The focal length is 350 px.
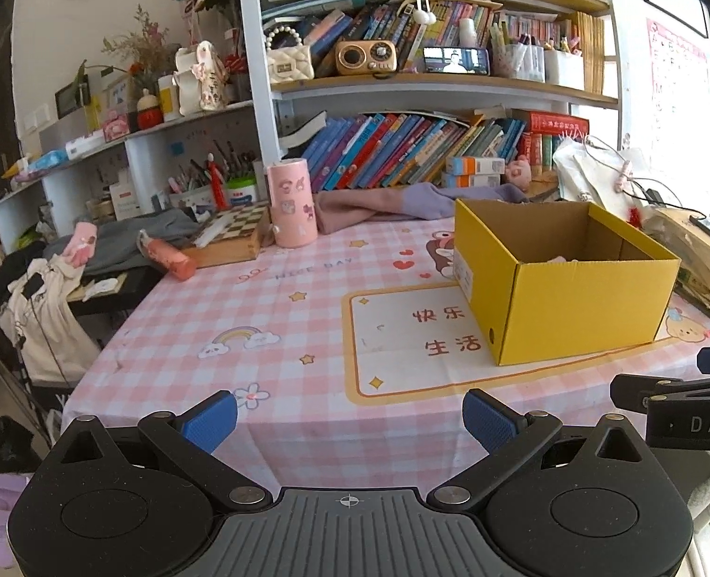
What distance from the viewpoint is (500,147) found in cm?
81.1

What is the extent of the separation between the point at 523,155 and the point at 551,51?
30.2 centimetres

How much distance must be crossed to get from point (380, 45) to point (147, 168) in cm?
71.6

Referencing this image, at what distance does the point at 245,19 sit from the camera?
1.877ft

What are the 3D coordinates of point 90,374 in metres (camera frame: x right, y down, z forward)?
(-0.360, 0.111, 0.365)

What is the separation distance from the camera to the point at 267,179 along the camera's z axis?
0.602 meters

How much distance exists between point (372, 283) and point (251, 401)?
0.841 feet

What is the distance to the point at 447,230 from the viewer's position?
68.0 cm

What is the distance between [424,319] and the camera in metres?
0.418

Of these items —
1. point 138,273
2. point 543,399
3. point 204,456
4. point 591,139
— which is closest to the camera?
point 204,456

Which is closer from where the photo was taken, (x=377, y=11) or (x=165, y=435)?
(x=165, y=435)

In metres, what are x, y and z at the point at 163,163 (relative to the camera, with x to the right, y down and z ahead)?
(-0.595, -0.399, 0.928)

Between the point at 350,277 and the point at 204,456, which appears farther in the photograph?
the point at 350,277

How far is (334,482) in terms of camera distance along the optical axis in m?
0.343

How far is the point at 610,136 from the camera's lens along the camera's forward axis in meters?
0.815

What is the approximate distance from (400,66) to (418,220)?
0.386 m

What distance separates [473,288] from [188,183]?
87.1cm

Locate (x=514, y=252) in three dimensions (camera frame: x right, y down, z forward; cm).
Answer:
(24.2, -5.6, 49.2)

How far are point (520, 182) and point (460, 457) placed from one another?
688 millimetres

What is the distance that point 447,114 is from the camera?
0.794 m

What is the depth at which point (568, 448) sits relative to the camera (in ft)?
0.246

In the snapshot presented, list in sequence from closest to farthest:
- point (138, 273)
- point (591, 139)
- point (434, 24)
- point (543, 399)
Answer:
point (543, 399), point (138, 273), point (434, 24), point (591, 139)
